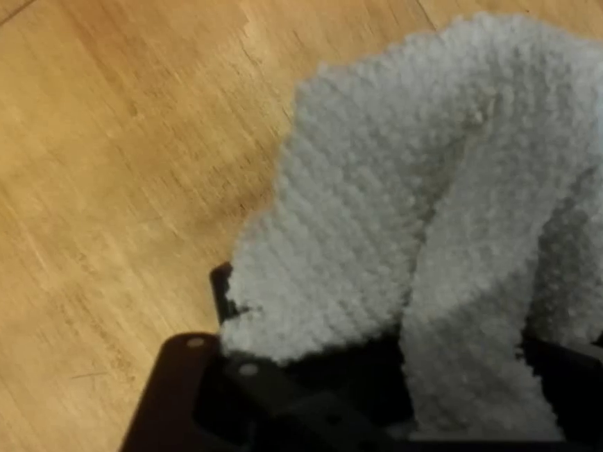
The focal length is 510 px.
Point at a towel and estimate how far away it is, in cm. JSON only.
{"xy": [507, 181], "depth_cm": 10.8}
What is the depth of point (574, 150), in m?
0.104
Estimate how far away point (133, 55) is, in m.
0.258
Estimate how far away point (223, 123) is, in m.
0.262
